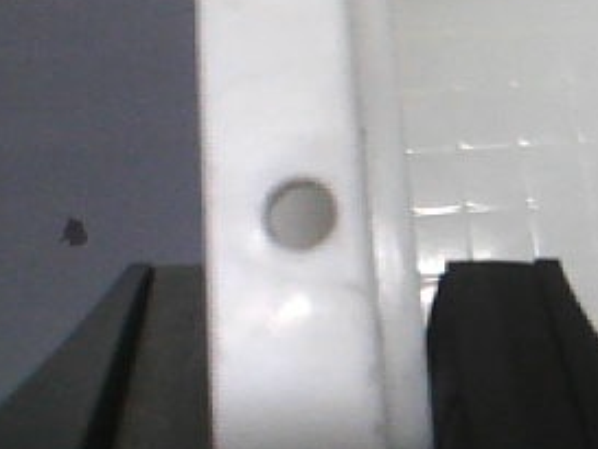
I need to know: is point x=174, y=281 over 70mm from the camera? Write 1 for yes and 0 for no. 1
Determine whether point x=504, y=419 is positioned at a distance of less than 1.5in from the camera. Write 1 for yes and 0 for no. 0
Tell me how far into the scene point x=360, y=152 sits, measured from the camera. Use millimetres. Roughly 87mm.
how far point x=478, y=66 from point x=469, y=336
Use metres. That's roughly 0.356m.
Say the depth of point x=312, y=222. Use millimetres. Looks like 86mm.
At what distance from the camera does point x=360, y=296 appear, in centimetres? It's 8.4cm away.
